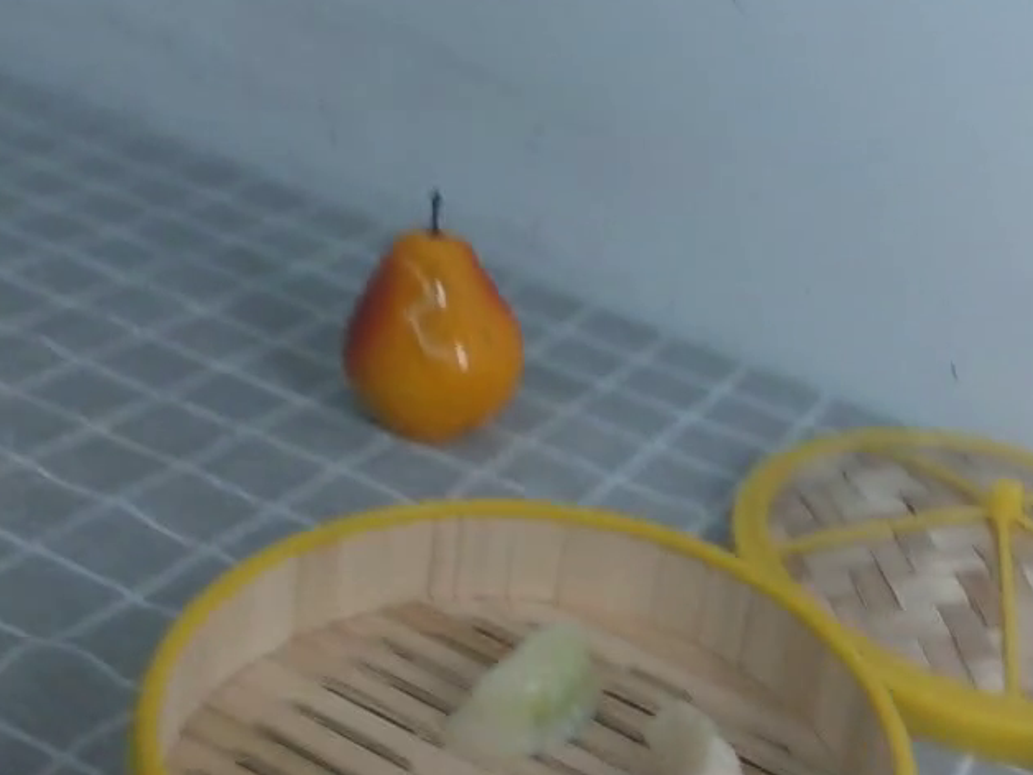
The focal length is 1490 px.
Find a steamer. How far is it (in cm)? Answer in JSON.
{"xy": [262, 635], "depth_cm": 47.6}
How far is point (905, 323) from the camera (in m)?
0.723
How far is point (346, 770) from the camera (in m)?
0.460
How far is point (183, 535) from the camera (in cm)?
61.8
